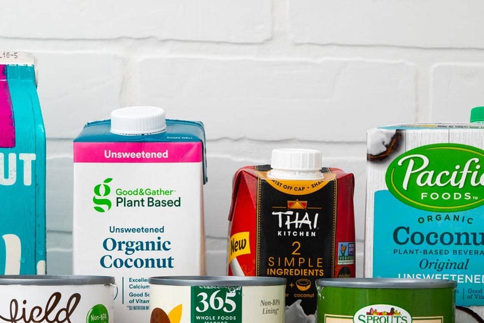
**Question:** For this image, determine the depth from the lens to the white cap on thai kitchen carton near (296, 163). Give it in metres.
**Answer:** About 0.688 metres from the camera.

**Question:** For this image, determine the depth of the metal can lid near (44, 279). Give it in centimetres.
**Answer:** Approximately 63.2 centimetres.

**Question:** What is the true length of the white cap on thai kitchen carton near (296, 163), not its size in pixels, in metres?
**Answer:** Estimated 0.029 metres.

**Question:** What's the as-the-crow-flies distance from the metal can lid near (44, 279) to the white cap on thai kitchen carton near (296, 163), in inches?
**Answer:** roughly 6.5 inches

